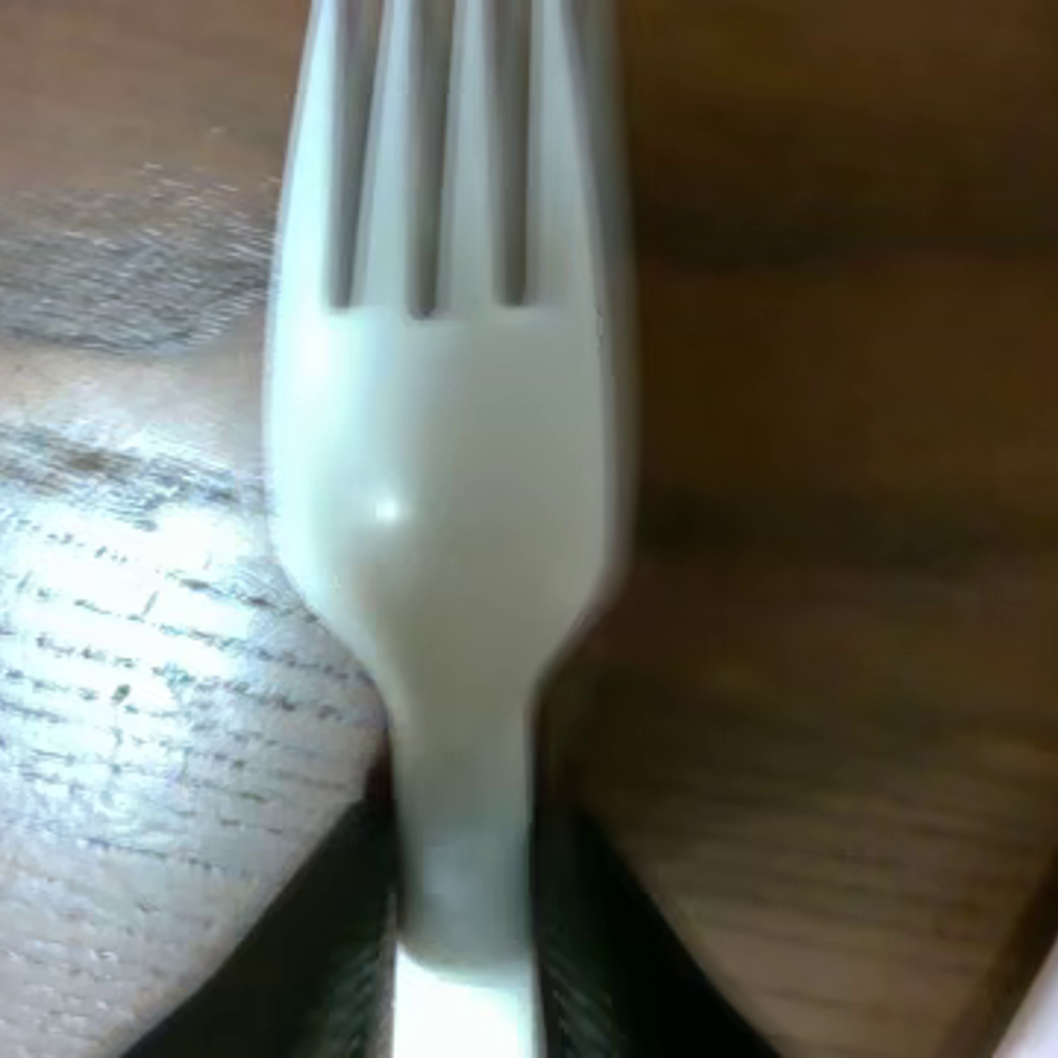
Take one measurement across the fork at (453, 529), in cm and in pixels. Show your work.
True size ≈ 3.0 cm
Opposite edges: (274, 529), (618, 529)
Size in pixels = 618 - 274 = 344 px
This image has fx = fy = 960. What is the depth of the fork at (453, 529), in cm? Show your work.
Depth = focal length × true size / size in pixels = 960 × 3.0 / 344 = 8.4 cm
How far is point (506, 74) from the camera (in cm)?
7.0
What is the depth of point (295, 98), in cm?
7.3
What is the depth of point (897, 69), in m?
0.069
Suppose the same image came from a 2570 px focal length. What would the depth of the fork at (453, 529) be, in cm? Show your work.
Depth = focal length × true size / size in pixels = 2570 × 3.0 / 344 = 22.4 cm
